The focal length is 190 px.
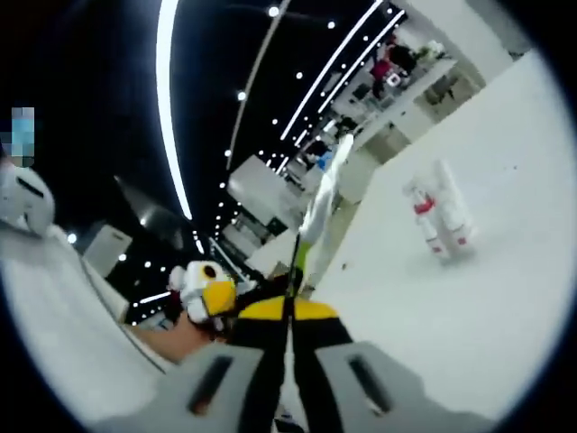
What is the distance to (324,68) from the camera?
3650 mm

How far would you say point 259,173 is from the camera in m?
4.894

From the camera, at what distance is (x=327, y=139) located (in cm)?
491.4

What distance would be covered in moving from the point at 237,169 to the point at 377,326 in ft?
16.520

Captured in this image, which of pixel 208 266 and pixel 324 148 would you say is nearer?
pixel 208 266

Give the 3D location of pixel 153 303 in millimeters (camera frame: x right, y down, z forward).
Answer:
(-3735, 2471, 3771)

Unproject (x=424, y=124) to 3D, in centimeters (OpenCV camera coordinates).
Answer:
(152.2, -100.4, 155.0)

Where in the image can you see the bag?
(317,212)

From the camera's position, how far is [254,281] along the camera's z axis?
0.695 meters

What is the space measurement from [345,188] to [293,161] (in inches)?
90.08

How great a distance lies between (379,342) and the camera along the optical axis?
267 millimetres

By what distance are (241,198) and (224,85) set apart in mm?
3103

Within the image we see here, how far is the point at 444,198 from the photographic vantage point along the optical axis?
218mm

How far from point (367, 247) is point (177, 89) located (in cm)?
269.7

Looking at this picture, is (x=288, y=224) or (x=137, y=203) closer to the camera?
(x=137, y=203)

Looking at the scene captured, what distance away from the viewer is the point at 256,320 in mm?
83

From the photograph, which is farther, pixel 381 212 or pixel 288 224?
pixel 288 224

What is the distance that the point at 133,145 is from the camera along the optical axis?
1.718 m
